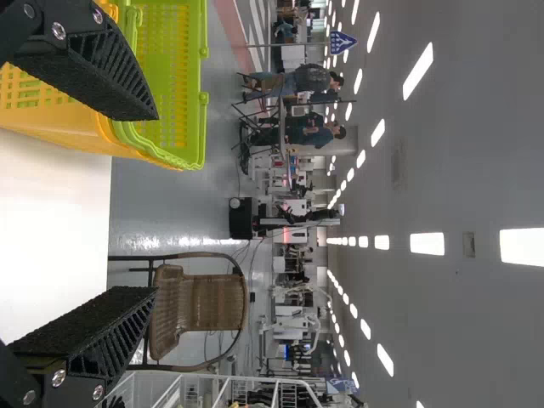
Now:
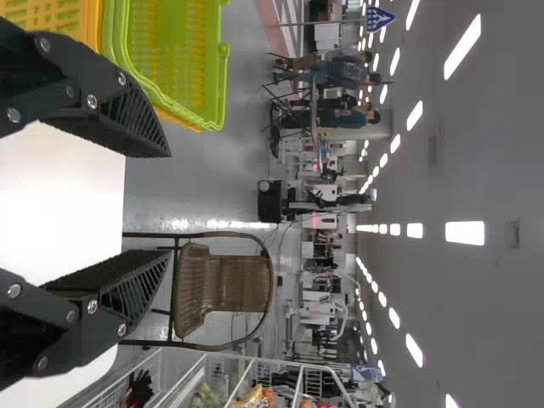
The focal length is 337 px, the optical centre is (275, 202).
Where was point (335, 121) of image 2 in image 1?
[303, 138]
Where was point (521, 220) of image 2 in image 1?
[476, 231]
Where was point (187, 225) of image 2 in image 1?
[160, 245]
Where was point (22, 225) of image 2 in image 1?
[19, 262]
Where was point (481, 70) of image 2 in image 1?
[435, 92]
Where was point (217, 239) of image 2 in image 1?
[190, 259]
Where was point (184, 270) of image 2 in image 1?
[159, 292]
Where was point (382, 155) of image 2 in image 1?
[348, 170]
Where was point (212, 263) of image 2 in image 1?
[186, 284]
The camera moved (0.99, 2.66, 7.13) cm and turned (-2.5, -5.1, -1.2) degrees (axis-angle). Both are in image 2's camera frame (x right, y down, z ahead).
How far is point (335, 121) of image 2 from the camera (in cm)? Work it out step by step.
Match in image 1: (303, 138)
Lens distortion: small
Corrected for the turn = (303, 138) rotated by (2.5, 5.1, 1.2) degrees = (335, 123)
Parallax in y = 123 − 121 = 2 px, too small to triangulate
Depth by eye ≈ 592.7 cm
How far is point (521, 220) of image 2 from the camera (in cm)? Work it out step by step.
Match in image 1: (476, 231)
Lens distortion: small
Corrected for the turn = (476, 231) rotated by (2.5, 5.1, 1.2) degrees = (518, 222)
Parallax in x = 518 − 521 = -3 px, too small to triangulate
Depth by eye ≈ 299.3 cm
